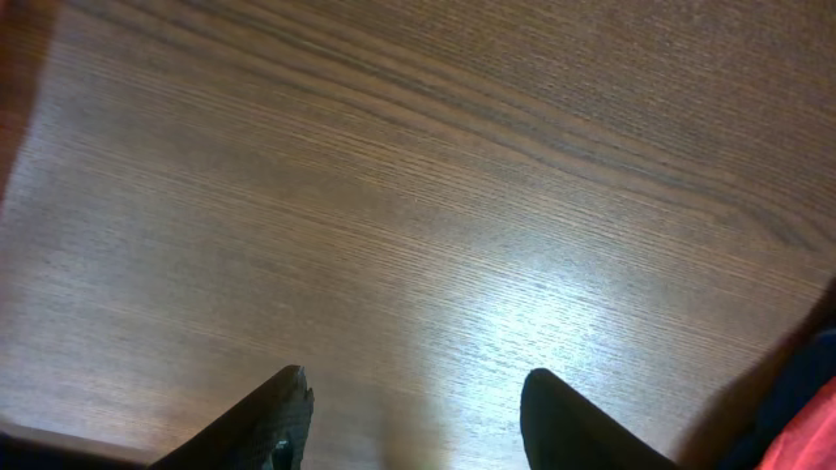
Query: Quick one: depth of the orange-red cloth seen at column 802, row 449? I need it in m. Digits only.
Result: 0.270
Query: The orange-red cloth - up or down from the tool axis in the wrist image?
Result: down
Query: Is the target, the orange-red cloth, left or right of where the fingers are?
Result: right
